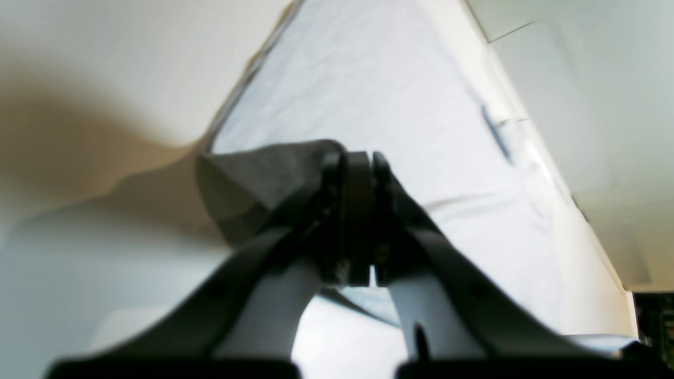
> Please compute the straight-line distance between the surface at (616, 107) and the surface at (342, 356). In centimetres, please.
62.6 centimetres
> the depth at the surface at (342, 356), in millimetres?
208 millimetres
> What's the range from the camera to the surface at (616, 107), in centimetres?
52.2 centimetres
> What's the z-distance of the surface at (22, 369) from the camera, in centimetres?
11.7 centimetres
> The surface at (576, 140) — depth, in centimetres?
59.4 centimetres
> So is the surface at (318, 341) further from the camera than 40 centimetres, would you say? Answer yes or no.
No
